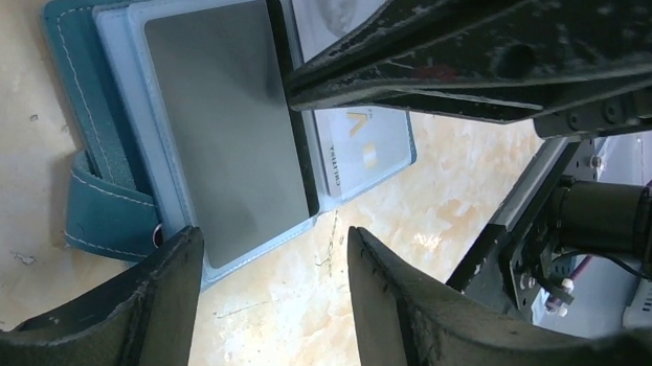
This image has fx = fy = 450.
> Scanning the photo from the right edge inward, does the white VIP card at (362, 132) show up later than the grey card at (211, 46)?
no
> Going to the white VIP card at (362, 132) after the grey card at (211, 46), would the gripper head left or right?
right
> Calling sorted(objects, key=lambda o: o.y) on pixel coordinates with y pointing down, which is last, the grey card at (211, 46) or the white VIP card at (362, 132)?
the white VIP card
